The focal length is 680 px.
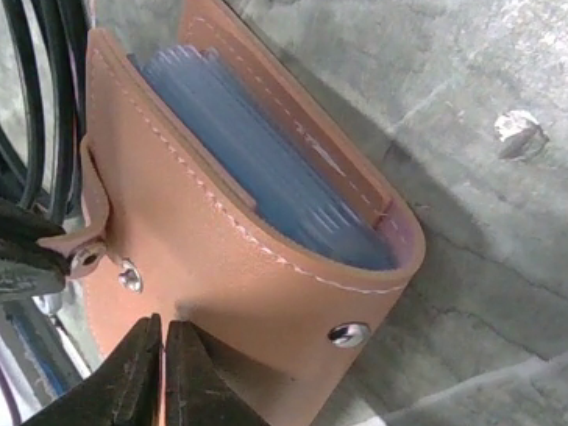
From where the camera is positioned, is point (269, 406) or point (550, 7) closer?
point (550, 7)

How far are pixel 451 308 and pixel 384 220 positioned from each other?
1.7 centimetres

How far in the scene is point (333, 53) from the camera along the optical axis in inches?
4.46

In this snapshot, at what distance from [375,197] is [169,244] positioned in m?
0.04

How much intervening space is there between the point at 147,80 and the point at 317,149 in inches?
1.42

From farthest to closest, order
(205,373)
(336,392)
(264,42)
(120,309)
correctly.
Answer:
(120,309) > (336,392) > (264,42) > (205,373)

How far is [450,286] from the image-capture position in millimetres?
110

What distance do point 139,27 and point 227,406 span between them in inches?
4.00

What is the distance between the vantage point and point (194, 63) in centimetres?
12.9

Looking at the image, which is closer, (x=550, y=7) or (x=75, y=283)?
(x=550, y=7)

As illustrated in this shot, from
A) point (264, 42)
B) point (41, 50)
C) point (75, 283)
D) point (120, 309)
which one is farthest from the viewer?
point (75, 283)

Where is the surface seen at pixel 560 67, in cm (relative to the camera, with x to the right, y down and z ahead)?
(3.2, -1.7, 8.5)

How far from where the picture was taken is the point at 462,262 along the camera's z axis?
0.350ft

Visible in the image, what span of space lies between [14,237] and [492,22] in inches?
4.10

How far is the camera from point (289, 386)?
0.13m

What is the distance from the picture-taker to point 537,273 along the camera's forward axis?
97 millimetres

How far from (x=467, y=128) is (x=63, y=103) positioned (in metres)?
0.13

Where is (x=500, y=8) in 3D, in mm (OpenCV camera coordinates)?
(26, -25, 88)

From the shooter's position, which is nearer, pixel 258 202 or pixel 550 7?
pixel 550 7

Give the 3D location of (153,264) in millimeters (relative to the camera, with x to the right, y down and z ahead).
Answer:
(-28, 11, 141)

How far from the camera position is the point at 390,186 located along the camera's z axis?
0.11m

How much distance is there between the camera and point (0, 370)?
493 millimetres

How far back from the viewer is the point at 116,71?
129 millimetres
